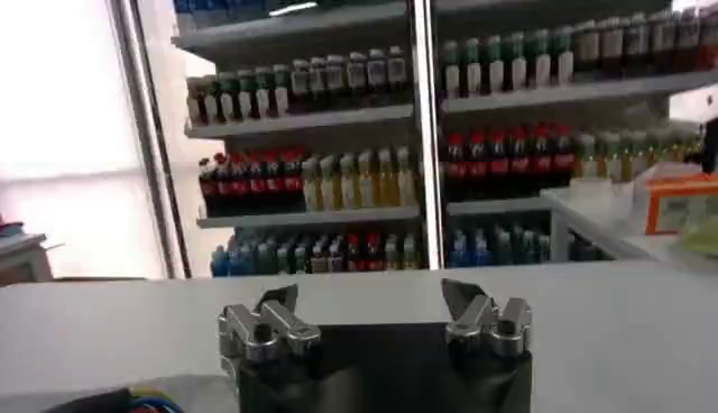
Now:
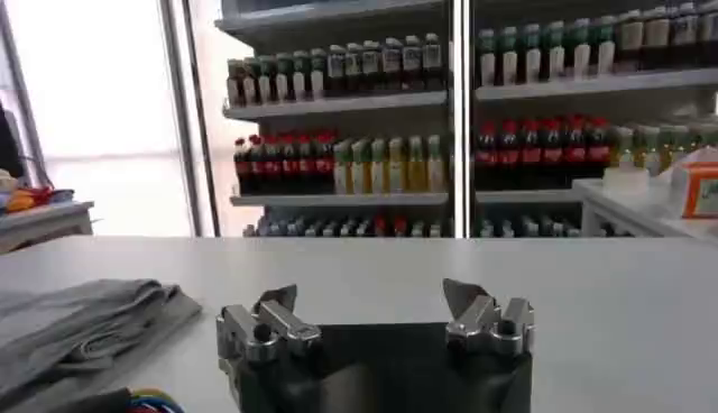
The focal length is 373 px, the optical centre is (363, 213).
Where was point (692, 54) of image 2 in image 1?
[646, 63]
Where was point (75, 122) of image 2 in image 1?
[26, 144]
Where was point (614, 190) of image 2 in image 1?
[579, 202]
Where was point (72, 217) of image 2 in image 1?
[20, 253]
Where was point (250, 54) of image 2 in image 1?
[211, 71]
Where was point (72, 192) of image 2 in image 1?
[21, 225]
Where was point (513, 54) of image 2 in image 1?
[476, 66]
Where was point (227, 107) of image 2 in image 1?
[189, 126]
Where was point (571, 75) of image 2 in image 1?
[534, 86]
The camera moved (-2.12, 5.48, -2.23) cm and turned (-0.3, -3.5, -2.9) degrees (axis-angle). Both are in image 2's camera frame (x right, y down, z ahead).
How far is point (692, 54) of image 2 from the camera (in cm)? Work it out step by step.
Same point in image 1: (646, 63)
Lens distortion: small
Without the rotation = (646, 63) rotated by (0.3, 3.5, 2.9) degrees = (692, 69)
Disparity in y = 69 − 54 = 15 px
Pixels from centre = 69 − 213 = -144 px
Depth = (focal length × move down − pixels from centre × move ahead) ÷ disparity = (373 × 5.48 − (-144) × (-2.23)) ÷ 15 = (2044.04 − 321.12) ÷ 15 = 1722.92 ÷ 15 = 114.9 cm
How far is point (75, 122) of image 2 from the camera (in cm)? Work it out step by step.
Same point in image 1: (26, 144)
Lens distortion: small
Without the rotation = (26, 144) rotated by (0.3, 3.5, 2.9) degrees = (69, 130)
Disparity in y = 130 − 122 = 8 px, too small to triangulate
Depth by eye ≈ 242.5 cm
